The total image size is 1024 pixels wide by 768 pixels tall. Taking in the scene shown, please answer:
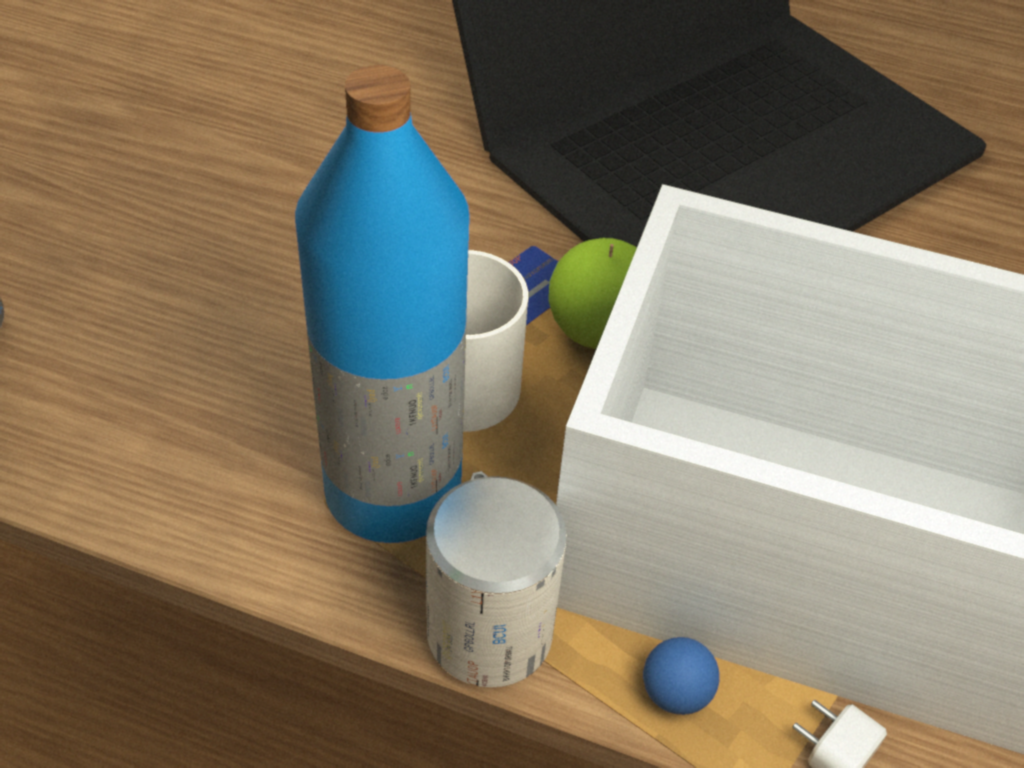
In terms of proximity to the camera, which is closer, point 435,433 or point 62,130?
point 435,433

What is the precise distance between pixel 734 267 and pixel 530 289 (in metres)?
0.206

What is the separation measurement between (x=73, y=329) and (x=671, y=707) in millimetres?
493

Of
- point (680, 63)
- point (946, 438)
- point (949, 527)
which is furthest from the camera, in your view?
point (680, 63)

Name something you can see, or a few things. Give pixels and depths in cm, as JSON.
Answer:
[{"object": "laptop", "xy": [694, 112], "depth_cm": 107.4}, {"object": "ball", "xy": [681, 675], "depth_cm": 69.5}]

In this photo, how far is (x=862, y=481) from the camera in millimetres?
836

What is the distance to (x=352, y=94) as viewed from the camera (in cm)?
57.8

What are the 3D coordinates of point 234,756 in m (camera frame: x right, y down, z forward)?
(-0.303, 0.407, 1.388)

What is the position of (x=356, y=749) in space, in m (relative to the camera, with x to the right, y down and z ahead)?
(-0.171, 0.403, 1.400)

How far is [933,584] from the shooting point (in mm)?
635

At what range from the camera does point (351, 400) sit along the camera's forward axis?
691 mm

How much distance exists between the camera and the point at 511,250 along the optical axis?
0.971 meters

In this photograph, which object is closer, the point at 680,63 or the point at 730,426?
the point at 730,426

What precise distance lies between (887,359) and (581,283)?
0.674ft

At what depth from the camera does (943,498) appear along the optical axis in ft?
2.722

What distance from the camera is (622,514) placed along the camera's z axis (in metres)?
0.677

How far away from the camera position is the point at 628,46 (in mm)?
1078

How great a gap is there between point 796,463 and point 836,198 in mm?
269
